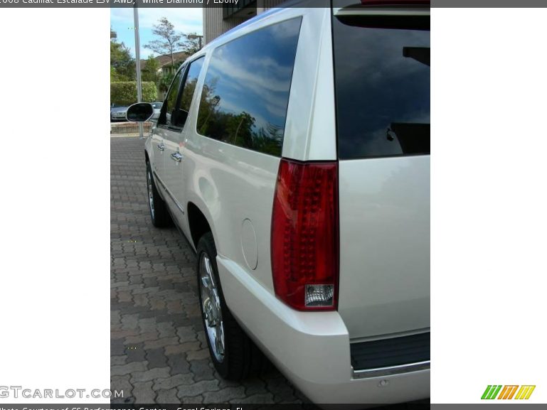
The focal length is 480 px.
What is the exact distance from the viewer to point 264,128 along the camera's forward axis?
2.04 metres

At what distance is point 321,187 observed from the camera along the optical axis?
5.51 ft

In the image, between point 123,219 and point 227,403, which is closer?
point 227,403

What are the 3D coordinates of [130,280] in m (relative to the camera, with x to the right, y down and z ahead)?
(-1.29, 0.68, 4.29)

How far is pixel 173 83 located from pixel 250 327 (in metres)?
3.15

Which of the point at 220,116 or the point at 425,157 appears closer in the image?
the point at 425,157

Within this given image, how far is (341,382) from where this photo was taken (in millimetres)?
1690

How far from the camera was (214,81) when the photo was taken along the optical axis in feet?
9.61

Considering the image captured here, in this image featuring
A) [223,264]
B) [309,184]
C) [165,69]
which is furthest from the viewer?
[165,69]

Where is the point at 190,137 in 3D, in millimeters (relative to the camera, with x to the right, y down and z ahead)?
(-539, -442, 3112)

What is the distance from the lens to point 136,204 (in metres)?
7.32

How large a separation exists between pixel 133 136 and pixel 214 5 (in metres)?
11.5

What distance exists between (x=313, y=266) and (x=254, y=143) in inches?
26.0

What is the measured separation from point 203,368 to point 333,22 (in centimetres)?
210

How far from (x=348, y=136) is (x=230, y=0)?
299 inches

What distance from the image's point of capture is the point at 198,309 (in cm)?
367

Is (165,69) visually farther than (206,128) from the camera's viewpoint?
Yes

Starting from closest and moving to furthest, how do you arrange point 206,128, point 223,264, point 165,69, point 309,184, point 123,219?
1. point 309,184
2. point 223,264
3. point 206,128
4. point 123,219
5. point 165,69

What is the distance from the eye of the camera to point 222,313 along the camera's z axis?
2484mm

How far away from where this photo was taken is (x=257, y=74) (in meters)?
2.22

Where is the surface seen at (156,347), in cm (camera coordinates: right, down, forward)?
(-77, 93, 312)

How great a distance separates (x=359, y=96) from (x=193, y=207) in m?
1.54

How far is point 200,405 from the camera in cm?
253
